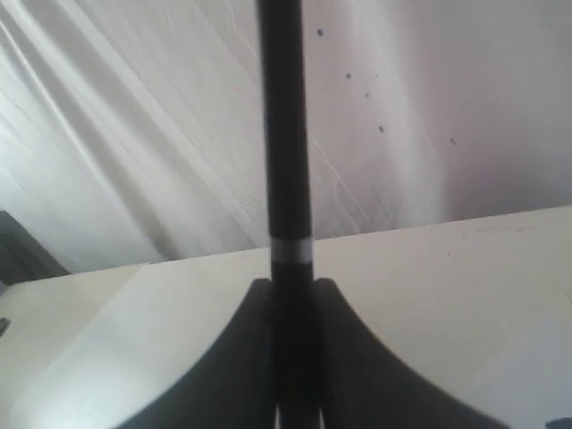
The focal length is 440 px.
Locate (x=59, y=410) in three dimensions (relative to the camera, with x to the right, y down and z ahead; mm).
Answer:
(-465, 443, 916)

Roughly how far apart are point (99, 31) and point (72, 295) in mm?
1006

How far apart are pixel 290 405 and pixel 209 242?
4.008 ft

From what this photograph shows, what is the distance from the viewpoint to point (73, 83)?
1.11 metres

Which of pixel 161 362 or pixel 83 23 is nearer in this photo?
pixel 161 362

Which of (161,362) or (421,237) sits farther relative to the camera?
(161,362)

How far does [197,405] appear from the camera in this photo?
0.212ft

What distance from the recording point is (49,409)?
0.94 metres

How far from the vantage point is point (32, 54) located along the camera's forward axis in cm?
112.3

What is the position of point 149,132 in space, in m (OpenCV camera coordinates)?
(-0.334, -0.156, 1.092)

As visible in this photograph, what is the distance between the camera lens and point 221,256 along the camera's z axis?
1.08 metres

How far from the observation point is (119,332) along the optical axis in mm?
1066

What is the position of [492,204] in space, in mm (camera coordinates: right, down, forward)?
(330, 13, 708)

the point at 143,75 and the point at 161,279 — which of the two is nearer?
the point at 143,75

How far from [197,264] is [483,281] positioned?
0.75 metres

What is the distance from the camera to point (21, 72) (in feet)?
3.93

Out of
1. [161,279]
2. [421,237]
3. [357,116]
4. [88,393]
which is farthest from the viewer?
[161,279]

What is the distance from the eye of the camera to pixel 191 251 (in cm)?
139.1

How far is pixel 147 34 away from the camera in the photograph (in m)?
0.88

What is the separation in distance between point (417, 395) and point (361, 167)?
2.525 ft

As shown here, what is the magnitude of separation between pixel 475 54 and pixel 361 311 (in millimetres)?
381

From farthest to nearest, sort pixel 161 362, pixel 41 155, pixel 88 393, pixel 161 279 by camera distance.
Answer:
1. pixel 41 155
2. pixel 161 279
3. pixel 88 393
4. pixel 161 362

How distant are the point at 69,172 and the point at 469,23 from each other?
130.2 cm
